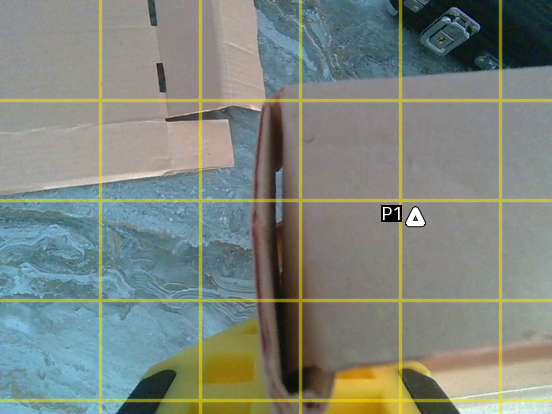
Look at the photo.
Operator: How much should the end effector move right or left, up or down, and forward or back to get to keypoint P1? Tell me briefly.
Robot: 1.9 cm right, 4.8 cm up and 2.3 cm back.
